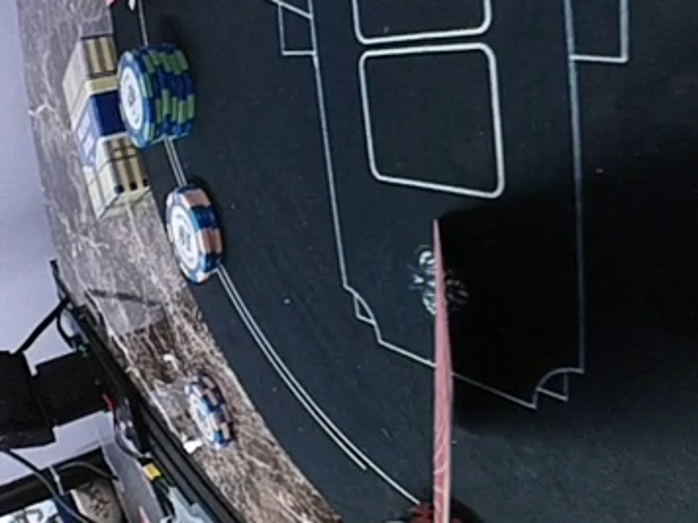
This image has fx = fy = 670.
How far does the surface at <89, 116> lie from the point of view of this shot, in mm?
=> 343mm
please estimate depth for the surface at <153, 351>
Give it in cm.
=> 44.5cm
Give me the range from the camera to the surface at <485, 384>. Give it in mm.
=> 163mm
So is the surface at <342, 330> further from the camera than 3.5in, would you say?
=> yes
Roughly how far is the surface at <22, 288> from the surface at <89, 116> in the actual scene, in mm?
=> 496mm
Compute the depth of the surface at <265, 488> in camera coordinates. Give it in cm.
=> 33.7cm
